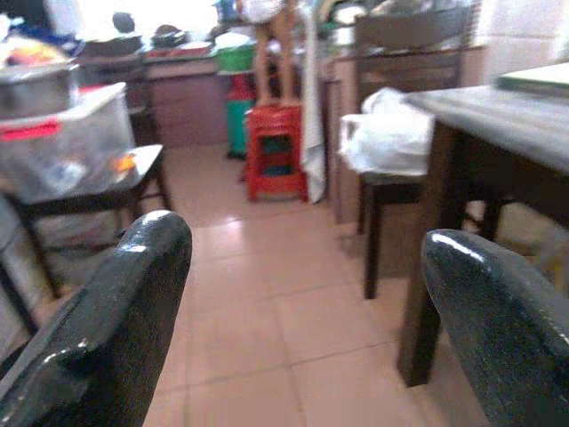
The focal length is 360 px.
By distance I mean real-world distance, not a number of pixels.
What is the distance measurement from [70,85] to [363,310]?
1110 mm

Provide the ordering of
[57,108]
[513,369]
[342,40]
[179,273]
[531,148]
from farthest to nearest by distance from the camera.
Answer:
[342,40]
[57,108]
[531,148]
[179,273]
[513,369]

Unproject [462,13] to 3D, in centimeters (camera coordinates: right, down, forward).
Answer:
(58.8, -66.6, 120.7)

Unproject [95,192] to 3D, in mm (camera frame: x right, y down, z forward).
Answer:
(-585, -64, 1114)

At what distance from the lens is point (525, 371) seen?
0.064 meters

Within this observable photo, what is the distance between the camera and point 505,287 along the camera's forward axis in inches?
2.72

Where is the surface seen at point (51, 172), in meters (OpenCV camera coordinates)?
(-0.685, -0.121, 1.056)

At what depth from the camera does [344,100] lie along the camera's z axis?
1.350 meters

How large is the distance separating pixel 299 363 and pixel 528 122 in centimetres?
83.0

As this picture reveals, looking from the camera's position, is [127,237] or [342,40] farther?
[342,40]

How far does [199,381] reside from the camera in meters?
1.009

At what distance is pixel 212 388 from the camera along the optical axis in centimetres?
99.0

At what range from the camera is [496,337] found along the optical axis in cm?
7.1

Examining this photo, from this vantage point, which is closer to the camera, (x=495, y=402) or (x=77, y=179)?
(x=495, y=402)

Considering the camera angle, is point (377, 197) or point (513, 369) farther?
point (377, 197)

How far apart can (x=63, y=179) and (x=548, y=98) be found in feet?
3.883

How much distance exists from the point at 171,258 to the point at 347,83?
4.415 feet

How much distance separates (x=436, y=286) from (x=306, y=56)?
152.0cm

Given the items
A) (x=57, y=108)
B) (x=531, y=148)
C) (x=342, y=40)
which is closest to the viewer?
(x=531, y=148)

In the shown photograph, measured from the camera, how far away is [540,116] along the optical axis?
495 millimetres

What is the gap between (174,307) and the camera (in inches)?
3.59

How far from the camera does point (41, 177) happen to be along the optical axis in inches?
41.94

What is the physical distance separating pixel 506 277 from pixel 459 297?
0.051 ft
